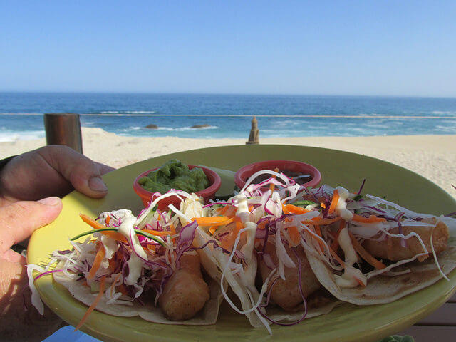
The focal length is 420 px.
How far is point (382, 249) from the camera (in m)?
0.284
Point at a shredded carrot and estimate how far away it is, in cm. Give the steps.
Pixel: (92, 303)
Endpoints: (75, 330), (105, 276)
Span in pixels = √((105 - 75)² + (330 - 276)²) = 62 px
Real span ≈ 4.0 cm
Depth = focal length × real span / span in pixels = 420 × 4.0 / 62 = 27.1 cm
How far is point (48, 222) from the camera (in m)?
0.357
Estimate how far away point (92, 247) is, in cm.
30.0
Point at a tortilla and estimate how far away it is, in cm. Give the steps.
Pixel: (139, 308)
Endpoints: (55, 280), (217, 314)
Span in pixels = √((217 - 55)² + (314 - 280)²) = 166 px
Real span ≈ 10.2 cm
Depth = focal length × real span / span in pixels = 420 × 10.2 / 166 = 25.8 cm
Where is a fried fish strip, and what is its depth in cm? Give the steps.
Pixel: (410, 244)
Endpoints: (368, 251), (448, 234)
Span in pixels = √((448 - 368)² + (251 - 234)²) = 82 px
Real span ≈ 5.4 cm
Depth = focal length × real span / span in pixels = 420 × 5.4 / 82 = 27.7 cm
